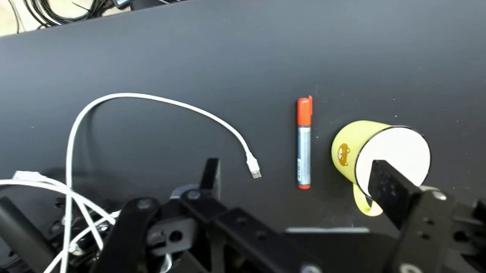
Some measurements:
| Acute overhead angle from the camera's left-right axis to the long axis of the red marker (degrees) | 88 |
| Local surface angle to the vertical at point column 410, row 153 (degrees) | 86 |
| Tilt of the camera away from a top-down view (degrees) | 14 |
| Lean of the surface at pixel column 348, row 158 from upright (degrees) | 4 |
